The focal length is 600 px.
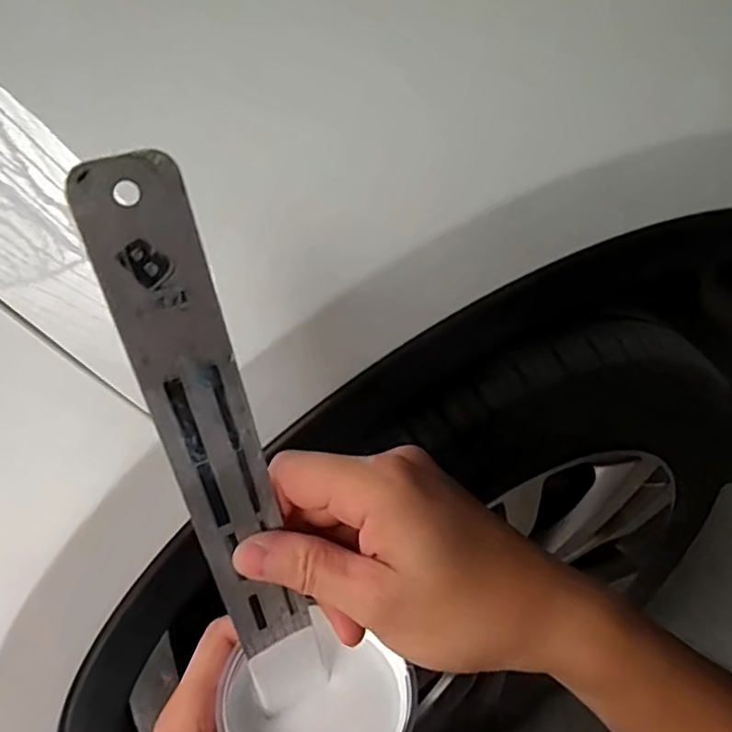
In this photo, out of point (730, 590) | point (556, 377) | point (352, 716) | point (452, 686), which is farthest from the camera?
point (730, 590)

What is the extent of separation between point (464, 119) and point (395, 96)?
0.07 m

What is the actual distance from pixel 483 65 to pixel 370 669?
534 mm

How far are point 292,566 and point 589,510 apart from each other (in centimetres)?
51.8

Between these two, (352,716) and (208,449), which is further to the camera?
(352,716)

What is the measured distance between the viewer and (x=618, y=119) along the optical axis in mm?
599

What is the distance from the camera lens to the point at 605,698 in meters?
0.21

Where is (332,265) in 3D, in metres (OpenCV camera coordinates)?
(-0.037, -0.111, 0.661)

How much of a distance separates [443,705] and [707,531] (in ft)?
2.31

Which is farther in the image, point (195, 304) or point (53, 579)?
point (53, 579)

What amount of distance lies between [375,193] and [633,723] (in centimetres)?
52.2

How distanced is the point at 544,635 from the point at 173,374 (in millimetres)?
154

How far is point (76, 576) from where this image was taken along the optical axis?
455 mm

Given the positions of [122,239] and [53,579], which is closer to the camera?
[122,239]

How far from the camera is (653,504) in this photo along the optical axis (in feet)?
2.33

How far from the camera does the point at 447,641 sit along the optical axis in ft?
0.69

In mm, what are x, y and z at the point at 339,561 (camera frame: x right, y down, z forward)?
(-10, 73, 225)

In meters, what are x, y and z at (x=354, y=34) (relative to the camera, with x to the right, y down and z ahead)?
(-0.010, -0.300, 0.544)

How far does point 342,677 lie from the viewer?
29.1 centimetres

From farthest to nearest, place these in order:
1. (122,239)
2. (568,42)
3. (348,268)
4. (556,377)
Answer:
(348,268) → (568,42) → (556,377) → (122,239)

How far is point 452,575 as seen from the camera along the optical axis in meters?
0.21

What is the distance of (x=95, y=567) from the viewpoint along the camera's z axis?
464 mm

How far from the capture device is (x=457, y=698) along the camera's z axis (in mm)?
766
